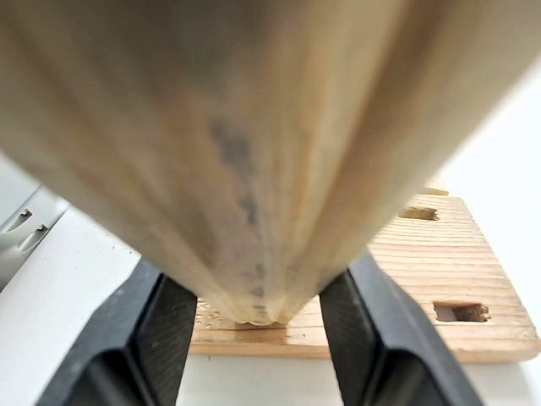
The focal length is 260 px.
please estimate depth for the spot at pixel 24,297
I need it in cm.
Answer: 18.5
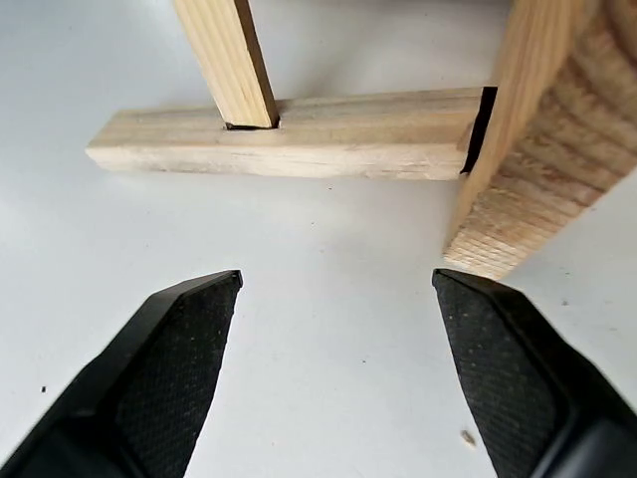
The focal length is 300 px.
please estimate depth for the spot at pixel 503,353
I need it in cm.
Answer: 6.3
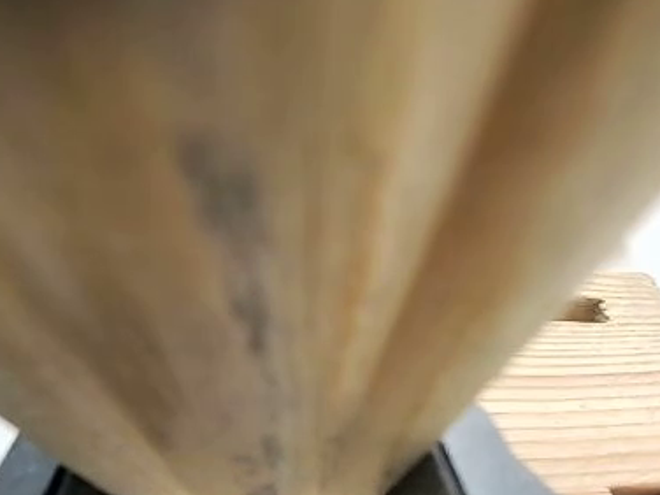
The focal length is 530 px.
please estimate depth for the spot at pixel 57,209
I need it in cm.
Answer: 3.7
